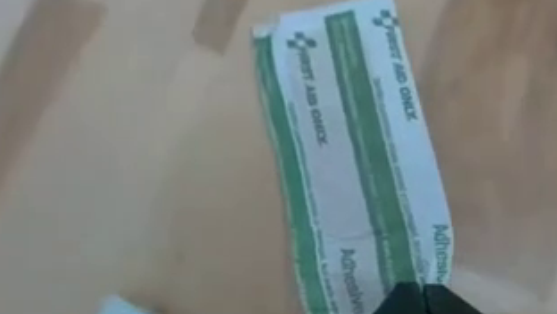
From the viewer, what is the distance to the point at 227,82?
0.461ft

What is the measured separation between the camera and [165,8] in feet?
0.478

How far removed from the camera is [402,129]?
13.5 cm

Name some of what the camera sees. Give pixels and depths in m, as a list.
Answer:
- green-striped strip (352, 170): 0.133 m

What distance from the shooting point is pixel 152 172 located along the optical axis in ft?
0.449

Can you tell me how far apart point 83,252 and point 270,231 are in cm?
4.1

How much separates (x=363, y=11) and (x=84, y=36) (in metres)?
0.065

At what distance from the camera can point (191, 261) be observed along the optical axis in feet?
0.432

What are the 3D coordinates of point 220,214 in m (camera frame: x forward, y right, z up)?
(0.133, -0.012, -0.013)

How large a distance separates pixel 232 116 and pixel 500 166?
6.4cm

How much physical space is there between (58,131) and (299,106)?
0.054 m

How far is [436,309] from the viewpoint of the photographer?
3.47 inches

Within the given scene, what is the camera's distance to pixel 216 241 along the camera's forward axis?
0.132 meters

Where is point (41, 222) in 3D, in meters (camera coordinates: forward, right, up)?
(0.136, -0.051, -0.015)

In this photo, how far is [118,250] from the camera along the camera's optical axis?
0.133 metres
